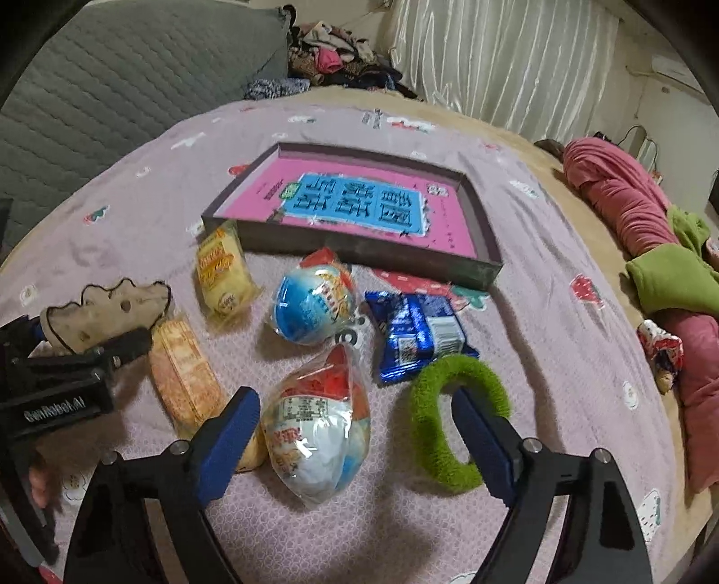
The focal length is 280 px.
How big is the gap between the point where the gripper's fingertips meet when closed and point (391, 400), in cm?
4.5

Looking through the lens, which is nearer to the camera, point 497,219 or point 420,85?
point 497,219

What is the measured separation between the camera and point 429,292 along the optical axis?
245mm

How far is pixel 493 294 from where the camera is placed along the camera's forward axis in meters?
0.252

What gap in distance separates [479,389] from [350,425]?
9.3 centimetres

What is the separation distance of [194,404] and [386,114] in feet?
2.910

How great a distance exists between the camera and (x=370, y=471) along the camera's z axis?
0.134m

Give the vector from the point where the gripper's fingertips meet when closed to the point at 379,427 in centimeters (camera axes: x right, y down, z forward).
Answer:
(1.2, 3.0, 2.4)

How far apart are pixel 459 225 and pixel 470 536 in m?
0.325

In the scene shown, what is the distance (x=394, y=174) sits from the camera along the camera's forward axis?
1.270ft

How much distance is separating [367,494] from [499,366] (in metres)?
0.136

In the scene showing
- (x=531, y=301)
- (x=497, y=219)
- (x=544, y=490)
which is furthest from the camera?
(x=497, y=219)

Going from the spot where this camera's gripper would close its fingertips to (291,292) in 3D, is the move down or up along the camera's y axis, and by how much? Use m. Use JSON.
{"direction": "up", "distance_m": 0.049}

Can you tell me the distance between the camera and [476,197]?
33.1 centimetres

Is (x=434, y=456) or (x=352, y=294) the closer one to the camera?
(x=434, y=456)

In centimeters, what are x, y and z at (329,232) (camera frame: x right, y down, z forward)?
(-2.5, -7.3, 23.6)

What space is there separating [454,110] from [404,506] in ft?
8.695

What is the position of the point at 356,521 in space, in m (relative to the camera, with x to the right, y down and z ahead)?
(0.000, 0.108, 0.114)

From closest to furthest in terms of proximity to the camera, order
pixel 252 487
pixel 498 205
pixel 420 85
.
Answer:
pixel 252 487 → pixel 498 205 → pixel 420 85

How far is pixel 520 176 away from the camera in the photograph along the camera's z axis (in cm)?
51.4

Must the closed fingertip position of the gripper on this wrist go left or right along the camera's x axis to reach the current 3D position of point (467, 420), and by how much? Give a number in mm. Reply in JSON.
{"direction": "right", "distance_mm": 41}

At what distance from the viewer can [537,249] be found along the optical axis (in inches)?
12.62

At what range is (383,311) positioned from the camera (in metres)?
0.201

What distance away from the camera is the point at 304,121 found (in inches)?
20.46

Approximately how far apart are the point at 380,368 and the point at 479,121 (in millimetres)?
1584

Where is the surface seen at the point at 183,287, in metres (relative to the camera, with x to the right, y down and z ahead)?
(-0.152, -0.023, 0.206)
